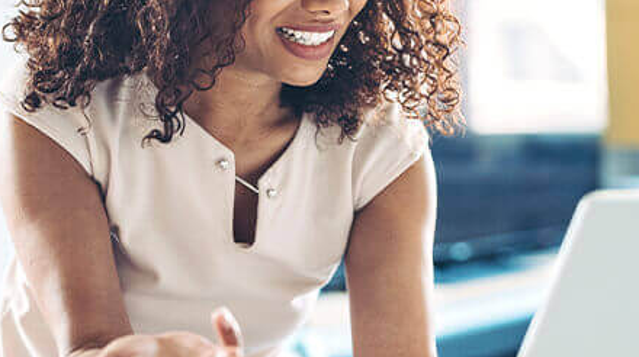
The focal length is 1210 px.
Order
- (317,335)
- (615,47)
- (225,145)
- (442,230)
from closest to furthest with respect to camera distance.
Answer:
(225,145) → (317,335) → (442,230) → (615,47)

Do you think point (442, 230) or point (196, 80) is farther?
point (442, 230)

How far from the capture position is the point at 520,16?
325cm

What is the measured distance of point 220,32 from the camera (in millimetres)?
1193

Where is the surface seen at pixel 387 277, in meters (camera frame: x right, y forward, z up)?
(0.07, 1.27, -0.10)

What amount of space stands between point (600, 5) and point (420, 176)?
235 centimetres

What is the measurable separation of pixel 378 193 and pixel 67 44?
14.3 inches

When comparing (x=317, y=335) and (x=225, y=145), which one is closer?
(x=225, y=145)

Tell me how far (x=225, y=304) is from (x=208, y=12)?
12.1 inches

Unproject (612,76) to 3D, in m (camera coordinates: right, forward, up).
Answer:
(0.92, 3.79, 0.32)

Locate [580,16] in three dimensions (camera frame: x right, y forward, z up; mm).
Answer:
(744, 3438, 462)

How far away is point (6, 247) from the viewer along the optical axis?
7.43 feet

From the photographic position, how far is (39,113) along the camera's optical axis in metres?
1.17

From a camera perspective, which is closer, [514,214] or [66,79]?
[66,79]

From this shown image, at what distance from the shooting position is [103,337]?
1.05m

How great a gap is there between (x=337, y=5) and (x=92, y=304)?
363 millimetres

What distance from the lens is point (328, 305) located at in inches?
107

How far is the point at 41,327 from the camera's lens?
1262 mm

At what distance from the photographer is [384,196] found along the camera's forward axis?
131 cm

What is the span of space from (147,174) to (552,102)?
2.30 meters

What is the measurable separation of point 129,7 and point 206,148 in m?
0.17

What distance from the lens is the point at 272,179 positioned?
128 cm

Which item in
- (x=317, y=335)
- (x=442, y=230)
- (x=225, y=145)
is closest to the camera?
(x=225, y=145)
